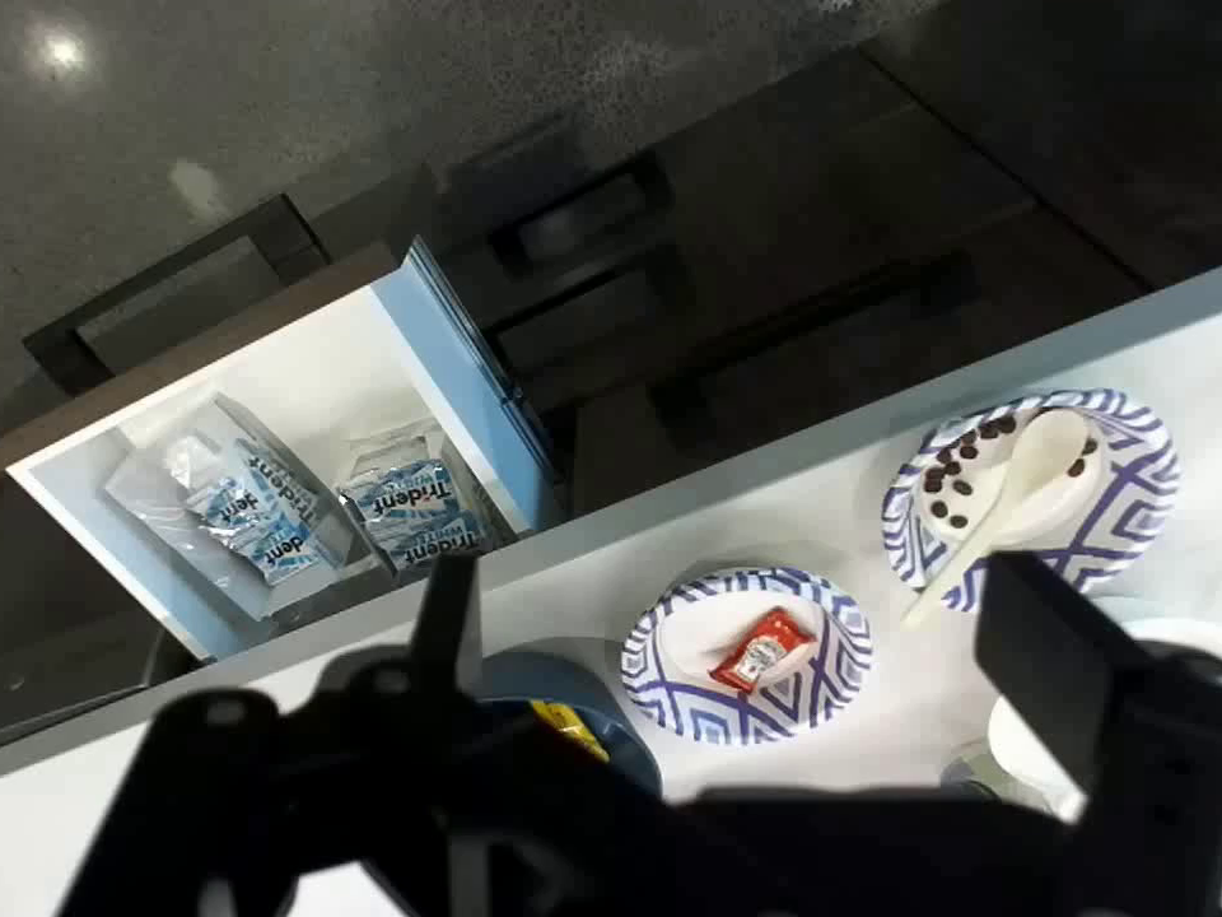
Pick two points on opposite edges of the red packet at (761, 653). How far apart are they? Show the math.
True size ≈ 6.1 cm
Endpoints: (727, 684), (795, 623)
Size in pixels = sqrt((795 - 727)^2 + (684 - 623)^2) = 91 px
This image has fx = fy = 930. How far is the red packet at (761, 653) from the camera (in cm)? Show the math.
Depth = focal length * true size / size in pixels = 930 * 6.1 / 91 = 62.3 cm
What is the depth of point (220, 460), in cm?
66.1
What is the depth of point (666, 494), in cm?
56.9
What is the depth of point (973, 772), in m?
0.630
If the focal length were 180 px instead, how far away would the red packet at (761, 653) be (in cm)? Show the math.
Depth = focal length * true size / size in pixels = 180 * 6.1 / 91 = 12.1 cm
